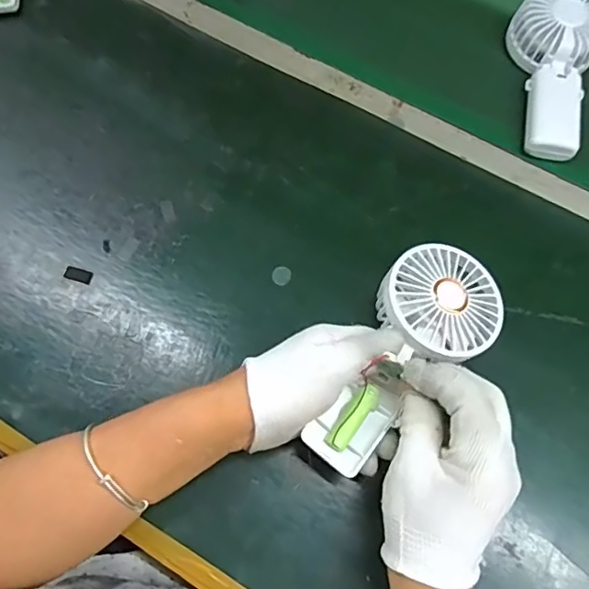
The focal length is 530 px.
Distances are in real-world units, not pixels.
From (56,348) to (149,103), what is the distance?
24.4 cm

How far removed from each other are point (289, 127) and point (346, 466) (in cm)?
30.3

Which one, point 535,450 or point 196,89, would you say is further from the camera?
point 196,89

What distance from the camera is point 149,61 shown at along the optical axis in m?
0.511

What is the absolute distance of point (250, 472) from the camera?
390 millimetres

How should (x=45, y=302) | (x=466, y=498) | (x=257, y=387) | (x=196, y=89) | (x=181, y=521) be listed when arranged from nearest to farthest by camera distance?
1. (x=466, y=498)
2. (x=257, y=387)
3. (x=181, y=521)
4. (x=45, y=302)
5. (x=196, y=89)

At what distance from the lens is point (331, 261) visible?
44.6cm

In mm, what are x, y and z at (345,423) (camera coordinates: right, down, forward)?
(34, 87, 354)

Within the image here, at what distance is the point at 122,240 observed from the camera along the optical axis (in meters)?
0.449

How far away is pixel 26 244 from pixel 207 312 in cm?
16.8

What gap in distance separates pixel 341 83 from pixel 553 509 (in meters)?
0.408

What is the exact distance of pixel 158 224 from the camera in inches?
17.89

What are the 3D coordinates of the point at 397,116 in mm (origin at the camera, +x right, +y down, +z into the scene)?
(96, -165, 500)

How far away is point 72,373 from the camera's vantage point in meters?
0.408

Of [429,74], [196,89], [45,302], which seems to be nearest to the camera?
[45,302]

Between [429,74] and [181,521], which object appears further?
[429,74]

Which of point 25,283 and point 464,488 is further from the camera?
point 25,283

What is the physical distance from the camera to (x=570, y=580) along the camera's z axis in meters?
0.361

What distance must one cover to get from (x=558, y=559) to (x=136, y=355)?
1.117 feet

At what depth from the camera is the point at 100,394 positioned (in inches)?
15.89

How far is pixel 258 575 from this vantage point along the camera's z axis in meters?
0.368

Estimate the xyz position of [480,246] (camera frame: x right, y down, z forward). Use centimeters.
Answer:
(15.5, -4.0, 44.4)

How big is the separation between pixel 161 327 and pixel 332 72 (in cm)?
30.3
